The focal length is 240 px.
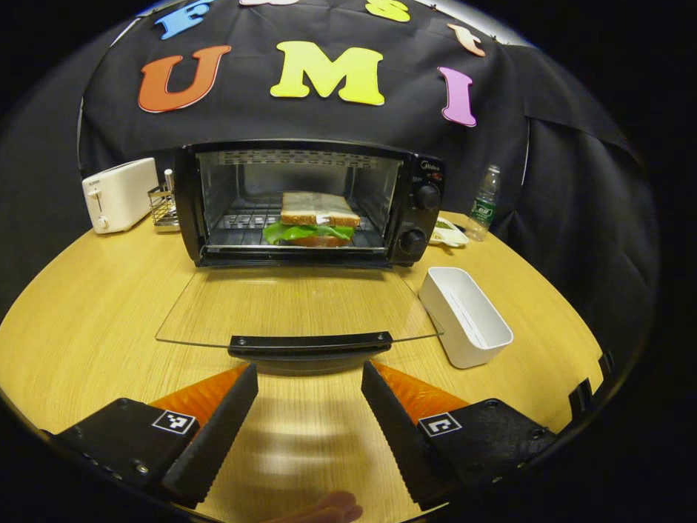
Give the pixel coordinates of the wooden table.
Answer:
(89,329)

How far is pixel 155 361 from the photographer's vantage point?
150 mm

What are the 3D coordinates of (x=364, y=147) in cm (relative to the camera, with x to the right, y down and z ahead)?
(2.2, -14.0, 22.8)

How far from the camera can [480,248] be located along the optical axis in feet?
1.606

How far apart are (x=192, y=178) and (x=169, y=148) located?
46.9 centimetres

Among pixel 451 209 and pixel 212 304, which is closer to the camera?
pixel 212 304

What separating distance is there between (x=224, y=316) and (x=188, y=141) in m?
0.586

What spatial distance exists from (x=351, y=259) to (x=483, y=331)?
20.3 centimetres

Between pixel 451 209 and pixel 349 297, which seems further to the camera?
pixel 451 209

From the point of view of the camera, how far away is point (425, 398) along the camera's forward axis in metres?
0.095

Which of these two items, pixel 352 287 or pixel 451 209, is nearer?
pixel 352 287

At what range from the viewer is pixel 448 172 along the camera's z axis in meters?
0.701

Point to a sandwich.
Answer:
[317,218]

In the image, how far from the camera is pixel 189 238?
0.822 feet

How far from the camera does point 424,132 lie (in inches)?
24.06

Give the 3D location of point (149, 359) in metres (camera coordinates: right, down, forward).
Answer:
(-0.187, 0.109, 0.149)

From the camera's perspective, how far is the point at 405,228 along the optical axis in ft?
0.986

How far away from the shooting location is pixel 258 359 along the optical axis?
158 millimetres

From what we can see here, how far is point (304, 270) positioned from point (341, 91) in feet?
1.927
